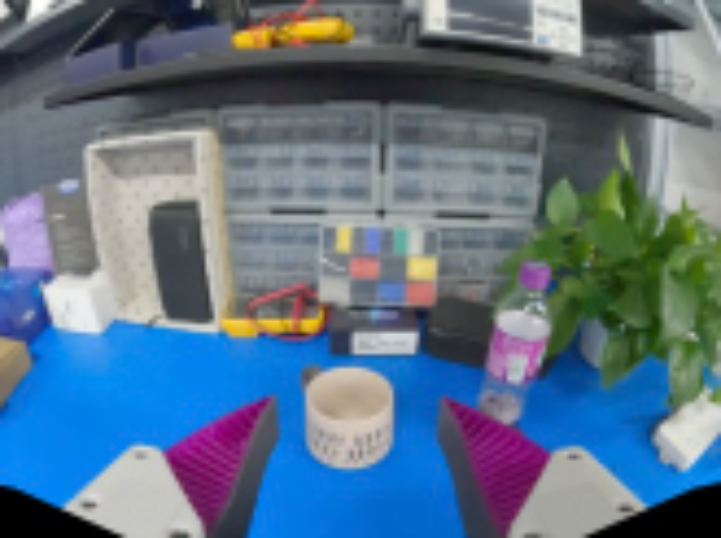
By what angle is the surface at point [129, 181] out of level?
89°
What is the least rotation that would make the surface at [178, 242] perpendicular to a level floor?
2°
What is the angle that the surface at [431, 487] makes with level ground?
0°
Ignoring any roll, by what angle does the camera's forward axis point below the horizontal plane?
24°
